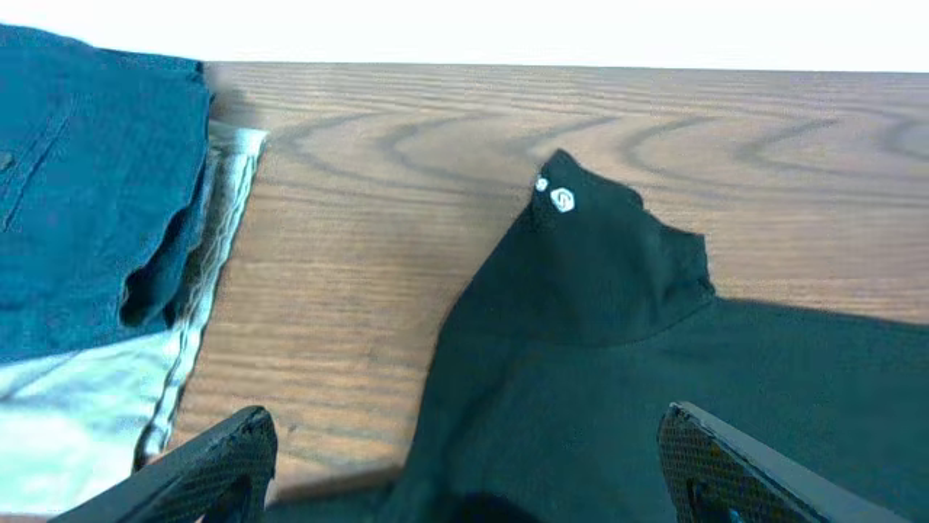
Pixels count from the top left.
Which way, and how far, should the hand shift sideways to be centered on the dark fabric seen at (591,334), in centimetres? Return JSON. Count left as positive.
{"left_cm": -8.5}

In the left-right direction, how far is the dark cloth seen at (105,109) from the fingers, in centimetres? Return JSON. Use signs: + is left.
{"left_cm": 23.9}

Distance from the jaw tips to the dark cloth seen at (105,109) along the approach axis, in centimetres? Return JSON.
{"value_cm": 24.8}

How far is the dark fabric seen at (591,334) beyond where the jaws currently end, along the gripper axis, in centimetres? Return JSON.
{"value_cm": 19.9}

